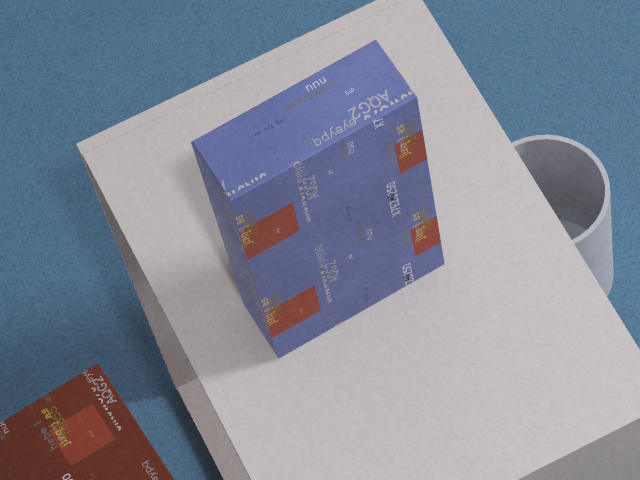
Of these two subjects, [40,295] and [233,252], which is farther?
[40,295]

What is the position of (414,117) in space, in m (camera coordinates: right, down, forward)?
(0.041, -0.053, 1.118)

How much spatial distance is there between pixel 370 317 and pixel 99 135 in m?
0.174

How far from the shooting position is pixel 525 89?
162.4 centimetres

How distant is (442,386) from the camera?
3.987 ft

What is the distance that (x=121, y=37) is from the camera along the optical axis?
167.7 cm

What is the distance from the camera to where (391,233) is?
46.88 inches

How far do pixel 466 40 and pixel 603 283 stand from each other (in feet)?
0.678

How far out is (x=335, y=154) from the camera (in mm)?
1108

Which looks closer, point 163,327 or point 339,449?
point 339,449

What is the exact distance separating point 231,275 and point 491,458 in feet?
0.525

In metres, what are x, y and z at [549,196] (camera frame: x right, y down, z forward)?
(0.137, -0.026, 1.549)

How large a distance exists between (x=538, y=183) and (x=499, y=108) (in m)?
0.100

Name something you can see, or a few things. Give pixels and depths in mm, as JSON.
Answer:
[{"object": "box", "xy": [324, 197], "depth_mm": 1132}]

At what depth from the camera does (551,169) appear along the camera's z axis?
4.984 feet

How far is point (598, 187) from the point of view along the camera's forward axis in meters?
1.499

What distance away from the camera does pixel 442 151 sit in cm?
127.4

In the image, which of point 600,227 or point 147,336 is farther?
point 147,336
